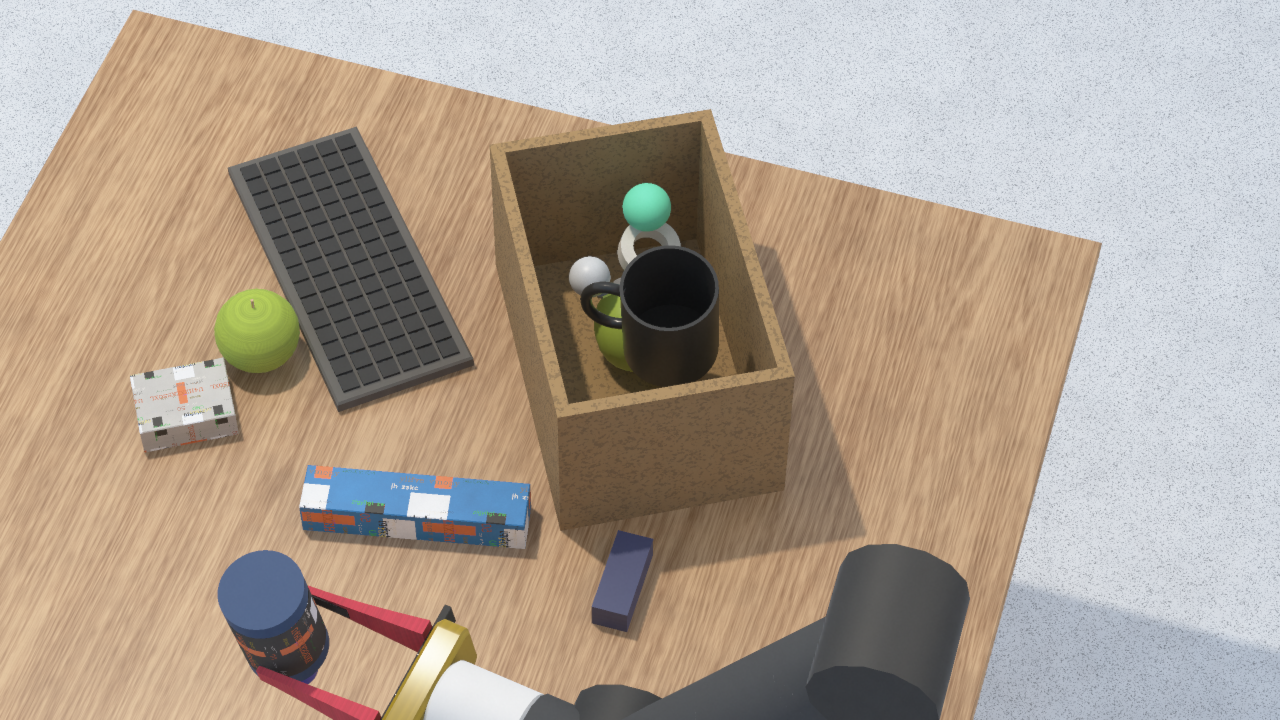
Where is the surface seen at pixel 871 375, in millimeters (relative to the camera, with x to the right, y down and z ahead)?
(209, 14, 2525)

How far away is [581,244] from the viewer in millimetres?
2582

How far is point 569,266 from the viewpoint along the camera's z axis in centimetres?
259.3

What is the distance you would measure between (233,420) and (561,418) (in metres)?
0.341

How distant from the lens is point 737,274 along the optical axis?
2431 mm

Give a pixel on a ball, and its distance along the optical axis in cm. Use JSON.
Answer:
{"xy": [588, 273], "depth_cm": 244.5}

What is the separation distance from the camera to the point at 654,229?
2.478m

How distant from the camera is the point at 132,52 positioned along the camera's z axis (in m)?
2.750

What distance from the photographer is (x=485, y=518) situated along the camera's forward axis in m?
2.386

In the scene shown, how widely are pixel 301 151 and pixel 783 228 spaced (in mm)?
462

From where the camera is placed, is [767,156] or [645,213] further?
[767,156]

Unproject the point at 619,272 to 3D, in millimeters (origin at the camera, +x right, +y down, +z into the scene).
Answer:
(-19, -81, 2589)

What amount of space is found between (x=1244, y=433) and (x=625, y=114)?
87.3 centimetres

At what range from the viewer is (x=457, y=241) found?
2613 millimetres

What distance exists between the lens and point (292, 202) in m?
2.617

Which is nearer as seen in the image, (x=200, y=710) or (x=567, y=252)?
(x=200, y=710)

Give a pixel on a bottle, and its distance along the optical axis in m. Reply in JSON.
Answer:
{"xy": [274, 615], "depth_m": 2.009}

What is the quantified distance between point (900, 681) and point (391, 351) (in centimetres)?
85.0

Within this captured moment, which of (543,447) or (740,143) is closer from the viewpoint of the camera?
(543,447)
